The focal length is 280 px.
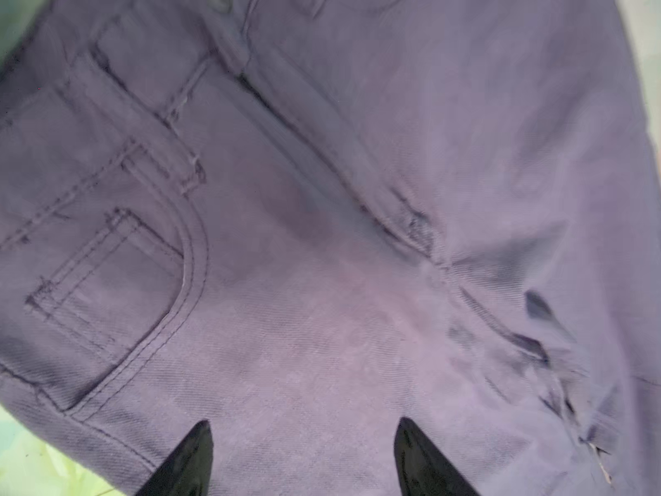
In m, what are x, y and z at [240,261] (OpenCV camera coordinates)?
(-0.048, 0.007, 0.143)

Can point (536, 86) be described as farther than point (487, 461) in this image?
No

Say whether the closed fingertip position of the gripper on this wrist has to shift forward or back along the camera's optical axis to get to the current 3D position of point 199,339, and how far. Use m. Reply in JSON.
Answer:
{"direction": "forward", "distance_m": 0.050}

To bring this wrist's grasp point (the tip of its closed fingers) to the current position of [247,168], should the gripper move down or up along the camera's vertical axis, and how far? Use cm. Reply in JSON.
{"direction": "up", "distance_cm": 9.3}

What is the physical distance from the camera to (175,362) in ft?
0.45

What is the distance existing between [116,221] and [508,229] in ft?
0.80

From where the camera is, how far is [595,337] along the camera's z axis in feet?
0.91

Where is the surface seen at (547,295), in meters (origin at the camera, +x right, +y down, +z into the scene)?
(0.171, 0.036, 0.238)

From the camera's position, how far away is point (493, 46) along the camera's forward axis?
18.6 centimetres

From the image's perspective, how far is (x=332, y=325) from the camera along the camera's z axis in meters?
0.17

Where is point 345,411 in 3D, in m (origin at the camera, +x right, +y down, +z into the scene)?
(0.010, 0.104, 0.185)

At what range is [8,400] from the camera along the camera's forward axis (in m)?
0.11

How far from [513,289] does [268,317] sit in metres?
0.18

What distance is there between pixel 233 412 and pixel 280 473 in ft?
0.18

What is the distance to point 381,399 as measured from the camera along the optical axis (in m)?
0.20

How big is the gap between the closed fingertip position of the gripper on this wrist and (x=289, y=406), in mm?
87

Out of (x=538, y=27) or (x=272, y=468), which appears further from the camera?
(x=538, y=27)

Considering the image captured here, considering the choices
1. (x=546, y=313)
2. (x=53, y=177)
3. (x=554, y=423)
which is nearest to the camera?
(x=53, y=177)

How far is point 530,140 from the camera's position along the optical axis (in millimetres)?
209

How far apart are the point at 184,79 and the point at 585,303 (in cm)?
34.1

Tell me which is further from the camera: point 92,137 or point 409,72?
point 409,72

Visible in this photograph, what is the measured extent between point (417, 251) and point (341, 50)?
116mm

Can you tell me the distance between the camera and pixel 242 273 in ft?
0.47

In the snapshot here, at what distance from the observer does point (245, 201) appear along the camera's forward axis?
5.53 inches

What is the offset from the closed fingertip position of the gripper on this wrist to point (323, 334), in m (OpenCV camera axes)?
(0.005, -0.006, 0.078)

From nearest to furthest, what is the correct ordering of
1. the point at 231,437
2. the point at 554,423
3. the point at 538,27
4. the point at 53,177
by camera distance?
the point at 53,177
the point at 231,437
the point at 538,27
the point at 554,423

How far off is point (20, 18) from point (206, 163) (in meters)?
0.08
